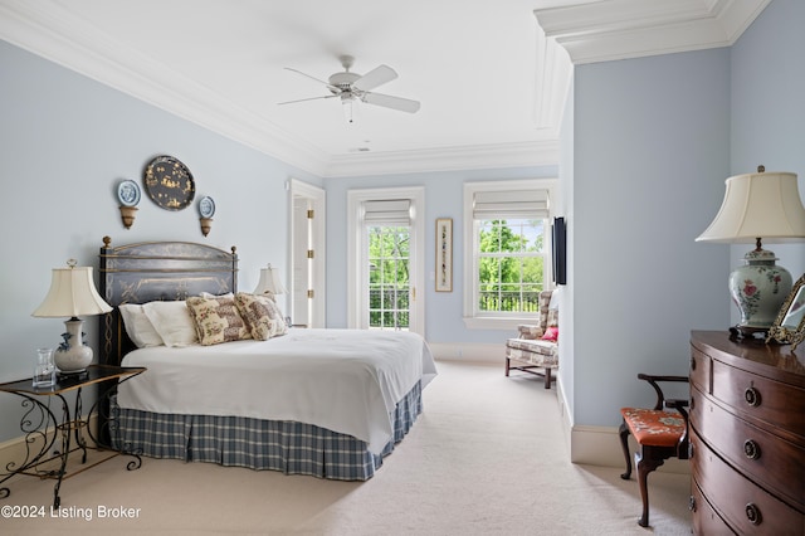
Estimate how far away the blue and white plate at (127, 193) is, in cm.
350.2
